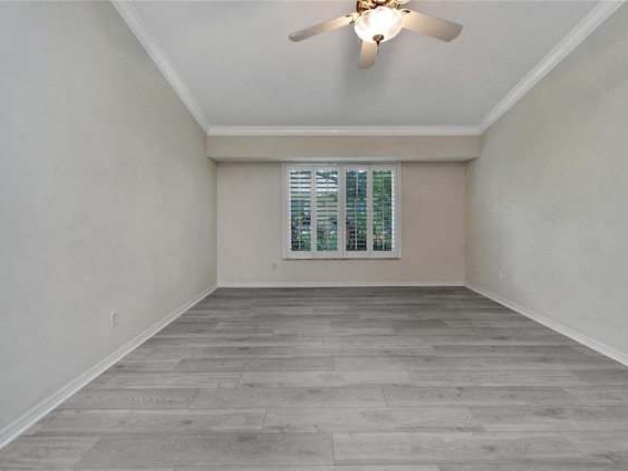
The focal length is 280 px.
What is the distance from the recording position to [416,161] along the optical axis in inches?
184

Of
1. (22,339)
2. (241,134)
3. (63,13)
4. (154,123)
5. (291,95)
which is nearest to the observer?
(22,339)

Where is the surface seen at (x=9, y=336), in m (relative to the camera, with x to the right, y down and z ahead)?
(-1.49, 0.50, 1.41)

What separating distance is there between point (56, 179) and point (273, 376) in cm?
181

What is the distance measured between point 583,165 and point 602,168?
19 cm

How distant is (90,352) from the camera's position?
1925 mm

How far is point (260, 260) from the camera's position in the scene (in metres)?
4.84

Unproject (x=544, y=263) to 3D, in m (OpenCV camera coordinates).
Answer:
(2.45, 0.30, 2.86)

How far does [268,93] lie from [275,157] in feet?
3.75

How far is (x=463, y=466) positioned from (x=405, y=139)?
398 cm

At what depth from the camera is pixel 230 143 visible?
4.25 meters

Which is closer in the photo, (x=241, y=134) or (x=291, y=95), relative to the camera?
(x=291, y=95)

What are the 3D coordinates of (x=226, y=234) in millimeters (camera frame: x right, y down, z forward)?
(-1507, -10, 4828)

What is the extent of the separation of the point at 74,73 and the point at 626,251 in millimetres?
4069

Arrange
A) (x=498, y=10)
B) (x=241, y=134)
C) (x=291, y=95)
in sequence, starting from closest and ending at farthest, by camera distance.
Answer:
1. (x=498, y=10)
2. (x=291, y=95)
3. (x=241, y=134)

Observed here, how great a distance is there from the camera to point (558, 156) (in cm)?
264

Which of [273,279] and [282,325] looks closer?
[282,325]

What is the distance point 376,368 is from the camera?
78.2 inches

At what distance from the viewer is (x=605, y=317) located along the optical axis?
2.18 m

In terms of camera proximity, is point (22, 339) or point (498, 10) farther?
point (498, 10)

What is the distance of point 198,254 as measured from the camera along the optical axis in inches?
157

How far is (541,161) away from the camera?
288 cm

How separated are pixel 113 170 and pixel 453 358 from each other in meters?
3.01
